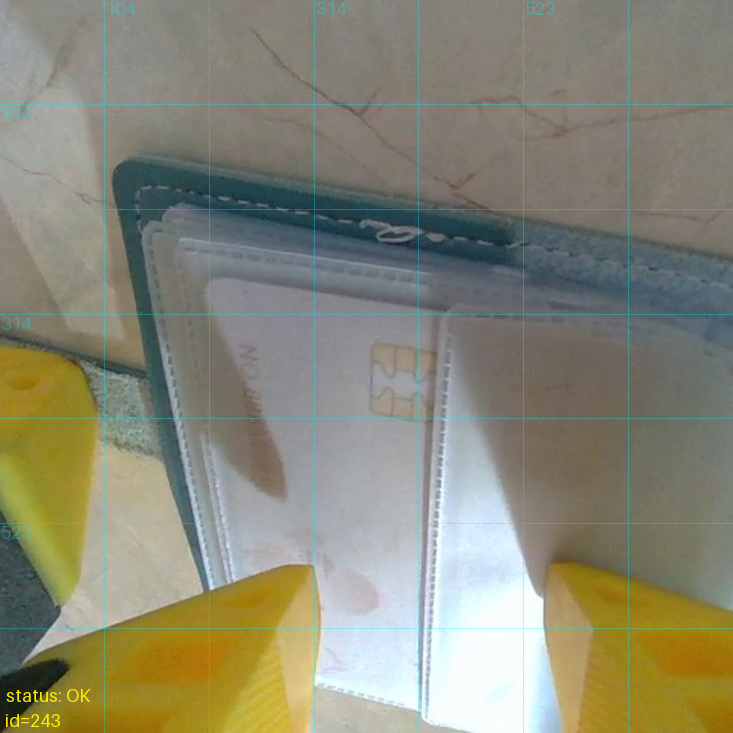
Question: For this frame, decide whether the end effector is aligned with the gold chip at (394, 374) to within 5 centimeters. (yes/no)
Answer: Yes.

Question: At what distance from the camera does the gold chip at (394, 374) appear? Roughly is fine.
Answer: 8 centimeters.

